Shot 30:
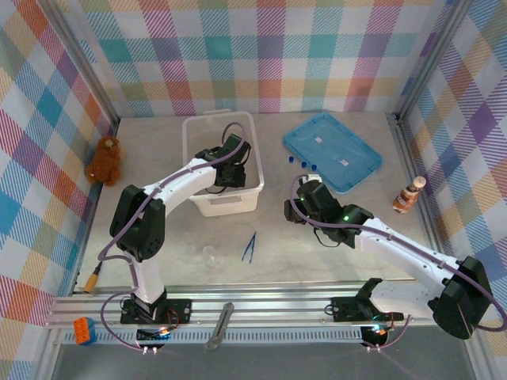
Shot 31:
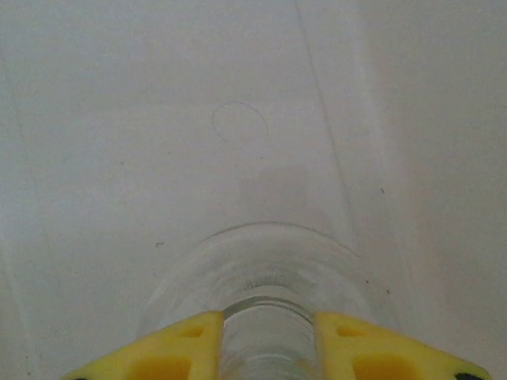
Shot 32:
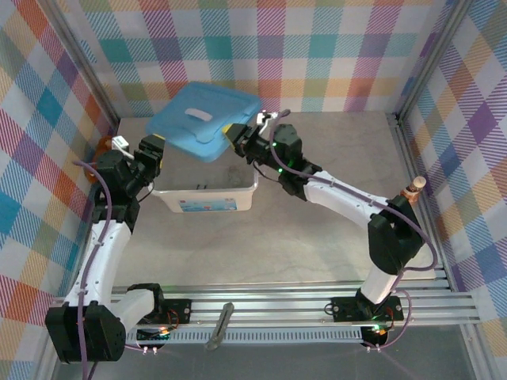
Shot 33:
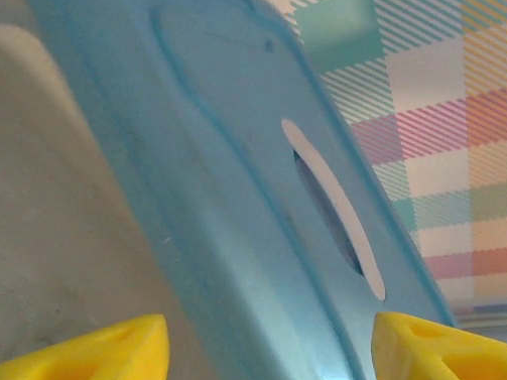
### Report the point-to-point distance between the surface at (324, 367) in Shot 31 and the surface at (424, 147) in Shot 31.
Just about 5.5in.

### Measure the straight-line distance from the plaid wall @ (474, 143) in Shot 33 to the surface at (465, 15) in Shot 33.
About 7.5in.

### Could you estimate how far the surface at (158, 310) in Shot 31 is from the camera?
The camera is 6.9in from the surface at (158, 310) in Shot 31.

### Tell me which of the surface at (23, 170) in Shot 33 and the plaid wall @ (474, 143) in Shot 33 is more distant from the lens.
It's the plaid wall @ (474, 143) in Shot 33.

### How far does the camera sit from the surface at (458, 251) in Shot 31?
About 7.0in.

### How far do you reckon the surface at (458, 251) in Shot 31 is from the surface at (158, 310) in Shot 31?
It's about 5.5in.

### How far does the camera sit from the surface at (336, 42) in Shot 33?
18.2in from the camera.

